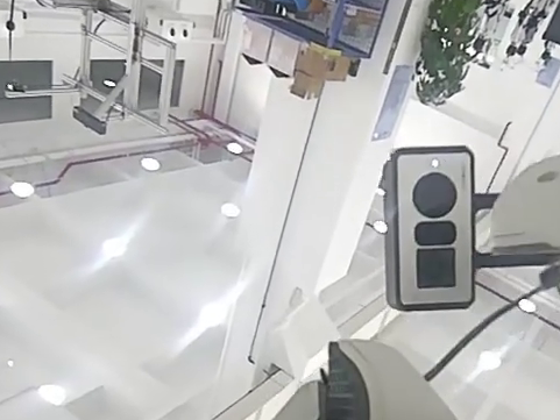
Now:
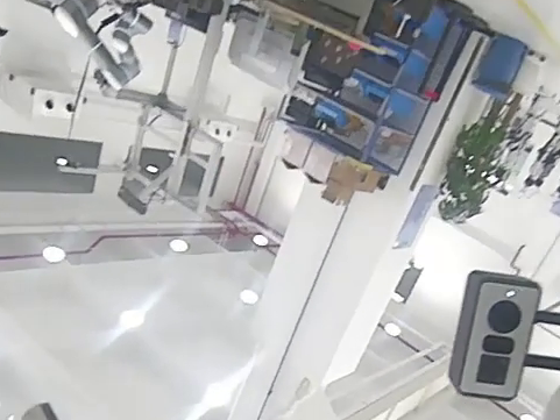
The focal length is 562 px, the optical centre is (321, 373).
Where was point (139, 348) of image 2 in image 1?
[126, 276]
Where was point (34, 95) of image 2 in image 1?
out of view
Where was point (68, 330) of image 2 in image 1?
[50, 267]
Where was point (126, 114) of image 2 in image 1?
[69, 24]
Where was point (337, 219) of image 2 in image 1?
[309, 115]
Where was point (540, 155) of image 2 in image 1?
[521, 19]
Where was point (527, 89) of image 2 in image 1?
out of view
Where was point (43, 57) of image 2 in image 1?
out of view
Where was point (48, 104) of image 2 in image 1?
out of view
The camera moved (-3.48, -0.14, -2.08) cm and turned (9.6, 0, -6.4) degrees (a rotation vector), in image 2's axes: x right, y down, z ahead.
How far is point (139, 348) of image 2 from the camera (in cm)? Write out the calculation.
Match in image 1: (126, 276)
Lens distortion: too large to triangulate
Depth: about 481.8 cm
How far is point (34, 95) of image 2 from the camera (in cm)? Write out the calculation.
Match in image 1: out of view, so can't triangulate
Depth: about 457.5 cm
